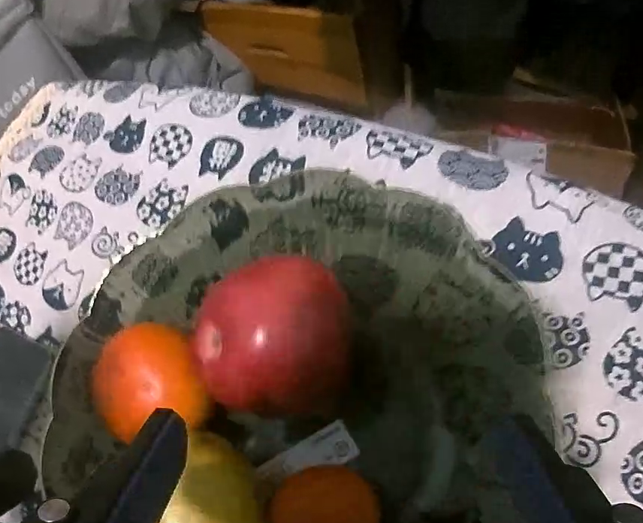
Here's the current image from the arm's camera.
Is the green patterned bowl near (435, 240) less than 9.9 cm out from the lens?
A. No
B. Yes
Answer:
A
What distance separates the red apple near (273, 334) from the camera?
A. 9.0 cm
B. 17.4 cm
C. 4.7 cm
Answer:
B
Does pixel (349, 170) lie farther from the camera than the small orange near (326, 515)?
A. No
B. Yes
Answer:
B
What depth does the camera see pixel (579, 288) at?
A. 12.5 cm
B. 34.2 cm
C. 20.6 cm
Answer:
C
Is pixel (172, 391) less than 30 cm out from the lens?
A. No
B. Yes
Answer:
B
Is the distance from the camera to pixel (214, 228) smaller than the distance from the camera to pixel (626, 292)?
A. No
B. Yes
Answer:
A
